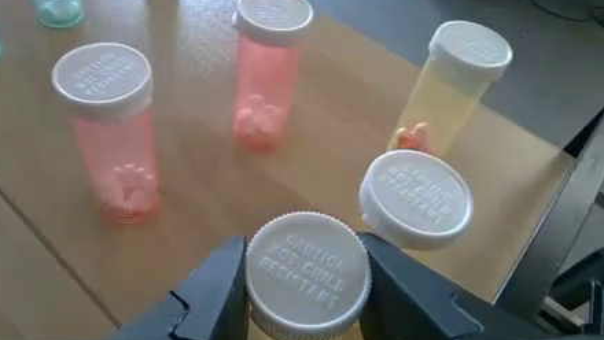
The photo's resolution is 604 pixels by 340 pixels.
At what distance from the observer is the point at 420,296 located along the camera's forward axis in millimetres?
74

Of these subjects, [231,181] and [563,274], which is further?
[563,274]

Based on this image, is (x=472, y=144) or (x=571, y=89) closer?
(x=472, y=144)

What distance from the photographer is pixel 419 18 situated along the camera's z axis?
223.5 cm

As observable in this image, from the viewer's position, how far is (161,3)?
0.250 m

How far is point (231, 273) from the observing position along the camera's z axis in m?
0.080

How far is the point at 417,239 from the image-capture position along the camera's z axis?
10.9cm

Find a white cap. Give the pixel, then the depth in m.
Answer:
(308,299), 0.085 m

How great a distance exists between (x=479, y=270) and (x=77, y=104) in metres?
0.150

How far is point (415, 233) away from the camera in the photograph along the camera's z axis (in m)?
0.108

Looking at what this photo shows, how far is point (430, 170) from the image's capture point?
0.116 m

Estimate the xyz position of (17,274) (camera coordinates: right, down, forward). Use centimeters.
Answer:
(-19.2, 7.1, 28.2)

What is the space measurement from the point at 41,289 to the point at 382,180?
0.872 ft

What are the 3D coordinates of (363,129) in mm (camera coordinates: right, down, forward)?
(28, -19, 211)

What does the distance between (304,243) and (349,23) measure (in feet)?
7.034

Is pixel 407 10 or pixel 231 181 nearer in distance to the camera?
pixel 231 181

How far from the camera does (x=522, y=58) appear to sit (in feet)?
7.140

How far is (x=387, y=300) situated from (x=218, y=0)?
8.97 inches
